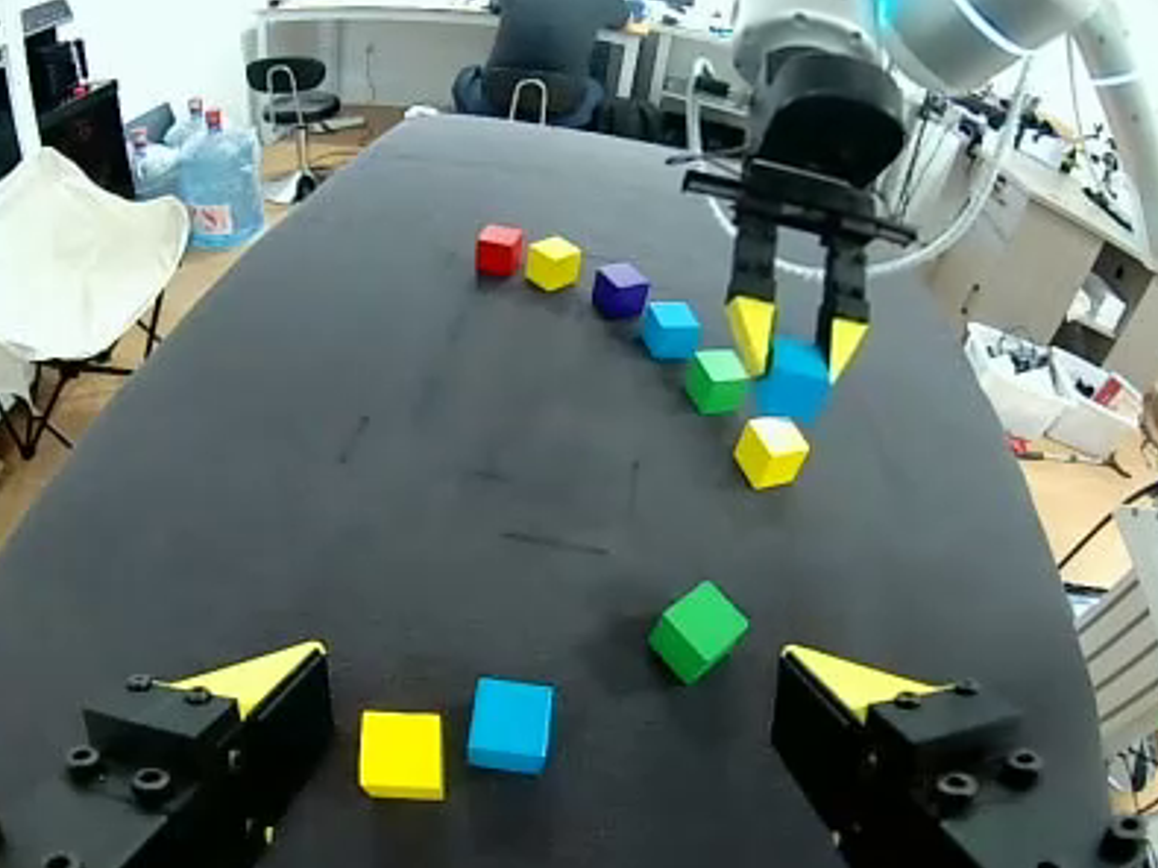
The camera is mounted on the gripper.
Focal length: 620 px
Input: If the blue cube @ (511, 716) is tapped gently on its left side as the camera sees it, so it shifts a bit, are the yellow cube @ (772, 447) and the blue cube @ (511, 716) further apart or closer together afterwards?
Output: closer together
Input: Which of the green cube @ (702, 623) or the yellow cube @ (772, 447) sits with a smaller gap to the image's upper border?
Output: the yellow cube
Input: Which side of the green cube @ (702, 623) needs a block so the blue cube @ (511, 716) can't slide sideways into it, right or left, from the camera's view?
Output: left
Input: Advising a photographer using on-camera flash on two matching objects: which risks being overexposed, the blue cube @ (511, 716) or the yellow cube @ (772, 447)?
Output: the blue cube
Input: If this photo were mirrored left to right, would the yellow cube @ (772, 447) end up on the right half?
Output: no
Input: Making a collage where they overlap and the real depth order is kept, which of the yellow cube @ (772, 447) or the blue cube @ (511, 716) goes behind?
Output: the yellow cube
